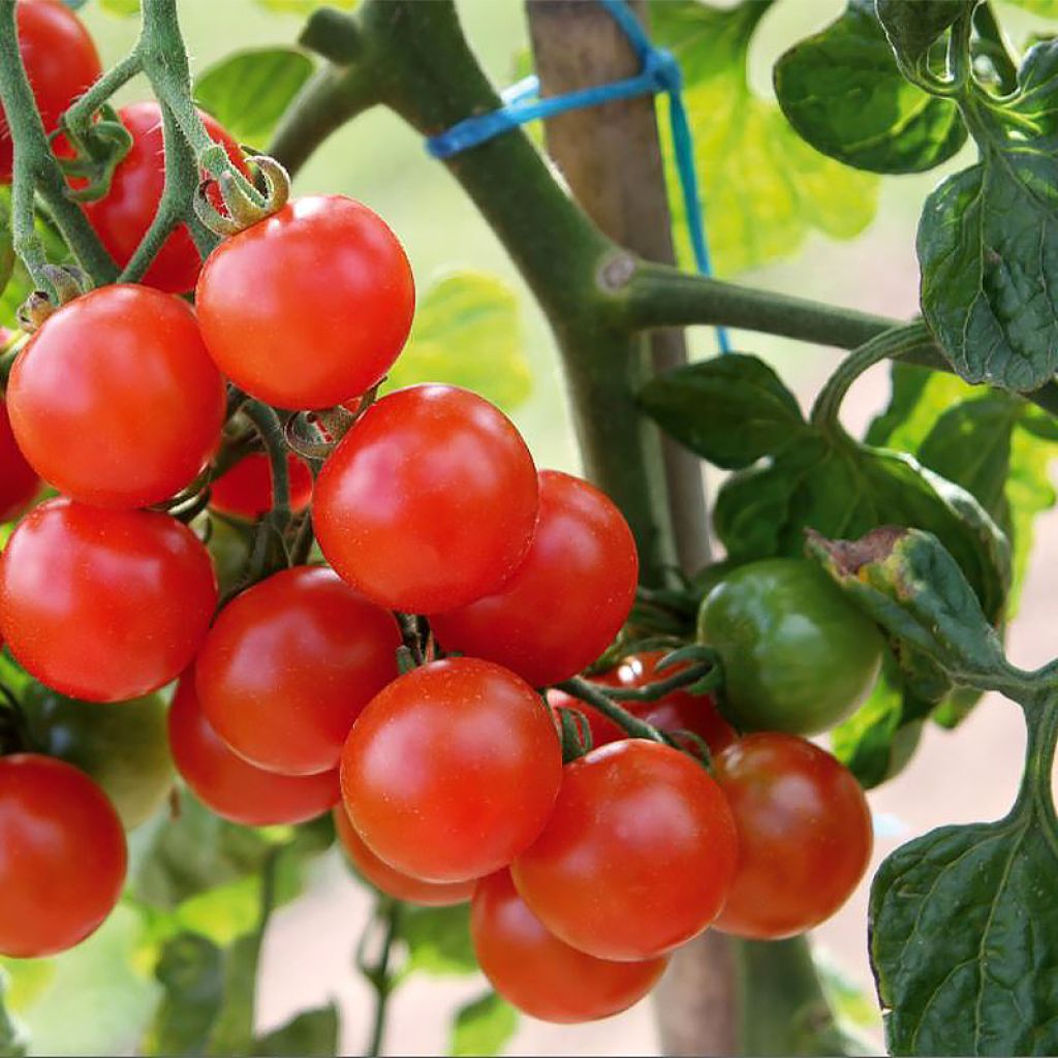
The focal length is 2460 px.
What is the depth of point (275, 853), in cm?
49.4
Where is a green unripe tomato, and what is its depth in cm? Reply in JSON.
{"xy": [789, 648], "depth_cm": 36.0}
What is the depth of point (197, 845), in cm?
47.7
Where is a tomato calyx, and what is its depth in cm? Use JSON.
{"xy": [238, 191], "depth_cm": 29.0}
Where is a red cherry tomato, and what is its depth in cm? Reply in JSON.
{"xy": [427, 499], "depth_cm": 29.5}
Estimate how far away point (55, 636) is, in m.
0.31
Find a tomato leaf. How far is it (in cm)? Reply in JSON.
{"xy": [723, 408], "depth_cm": 40.0}
